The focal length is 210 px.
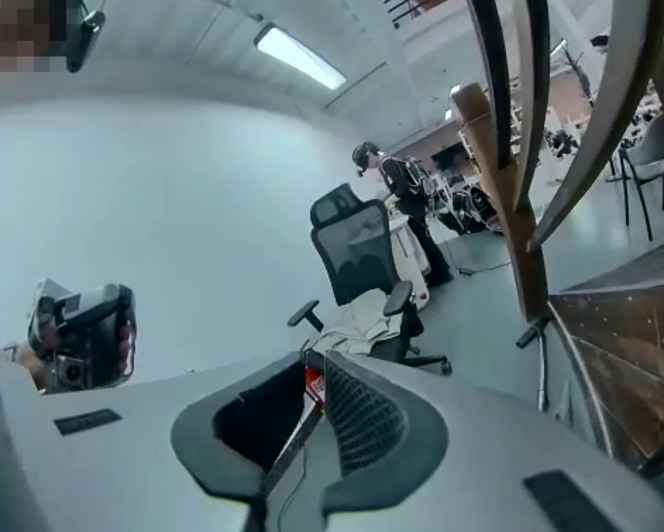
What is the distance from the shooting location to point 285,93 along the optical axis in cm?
218.6

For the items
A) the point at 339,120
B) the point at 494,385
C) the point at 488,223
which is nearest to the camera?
the point at 494,385

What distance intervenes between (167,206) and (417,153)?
5837mm

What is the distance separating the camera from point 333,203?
1275mm

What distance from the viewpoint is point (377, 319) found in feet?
3.33

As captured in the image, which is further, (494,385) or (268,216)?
(268,216)

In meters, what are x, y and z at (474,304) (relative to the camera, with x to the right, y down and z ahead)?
(1.130, 0.315, 1.546)

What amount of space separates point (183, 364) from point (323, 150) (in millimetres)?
2613

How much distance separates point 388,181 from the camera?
1808 millimetres

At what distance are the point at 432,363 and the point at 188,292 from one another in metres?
1.37

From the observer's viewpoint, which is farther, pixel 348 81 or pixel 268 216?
pixel 348 81

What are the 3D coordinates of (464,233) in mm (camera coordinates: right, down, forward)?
(2018, -460, 2969)

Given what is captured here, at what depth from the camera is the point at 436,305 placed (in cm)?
180.8

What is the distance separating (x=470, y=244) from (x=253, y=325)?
8.881 feet

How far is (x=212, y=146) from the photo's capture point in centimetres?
117.4

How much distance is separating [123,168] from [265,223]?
36.15 inches

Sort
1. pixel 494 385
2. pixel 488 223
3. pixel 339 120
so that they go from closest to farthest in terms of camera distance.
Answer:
pixel 494 385 < pixel 488 223 < pixel 339 120

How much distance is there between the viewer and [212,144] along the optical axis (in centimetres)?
117.7

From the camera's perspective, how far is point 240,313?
1.07 metres

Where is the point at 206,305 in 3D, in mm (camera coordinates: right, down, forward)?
(-609, 203, 941)

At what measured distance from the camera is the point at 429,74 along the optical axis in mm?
2758

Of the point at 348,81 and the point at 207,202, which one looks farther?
the point at 348,81

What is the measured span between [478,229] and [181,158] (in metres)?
3.43
